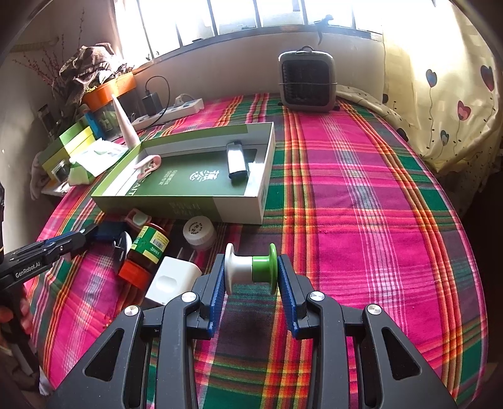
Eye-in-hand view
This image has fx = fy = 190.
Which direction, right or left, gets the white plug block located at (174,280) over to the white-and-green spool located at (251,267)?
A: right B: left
A
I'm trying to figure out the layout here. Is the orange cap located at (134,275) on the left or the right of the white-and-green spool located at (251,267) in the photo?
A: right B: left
B
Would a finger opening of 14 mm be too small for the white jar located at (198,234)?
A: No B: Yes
B
